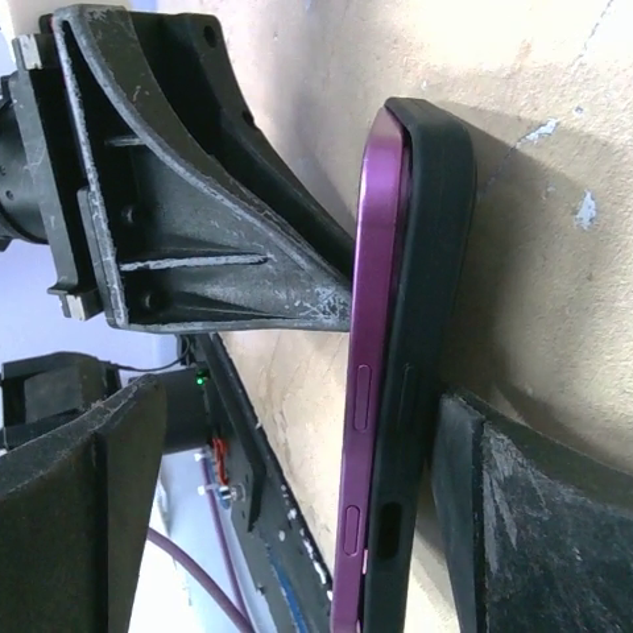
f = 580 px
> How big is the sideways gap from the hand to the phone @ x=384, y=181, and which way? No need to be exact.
0.02 m right.
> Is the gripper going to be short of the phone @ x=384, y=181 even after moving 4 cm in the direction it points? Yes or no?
No.
